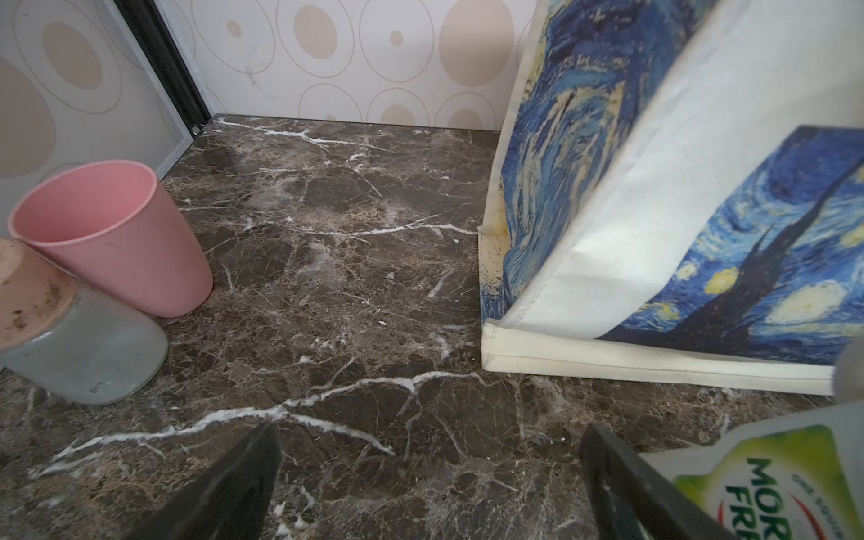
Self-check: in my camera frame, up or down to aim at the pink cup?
Nudge it up.
